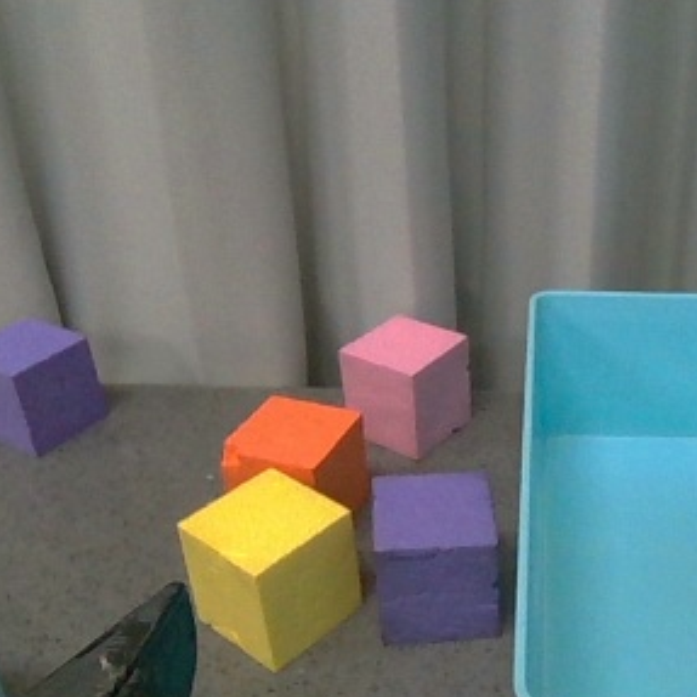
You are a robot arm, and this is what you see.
Input: How wide must the gripper open to fit around the smooth block at (409, 367)?
a) 81mm
b) 57mm
Output: a) 81mm
Input: Can you tell how far the smooth block at (409, 367) is from the camera?
a) 297mm
b) 590mm
c) 149mm
Output: b) 590mm
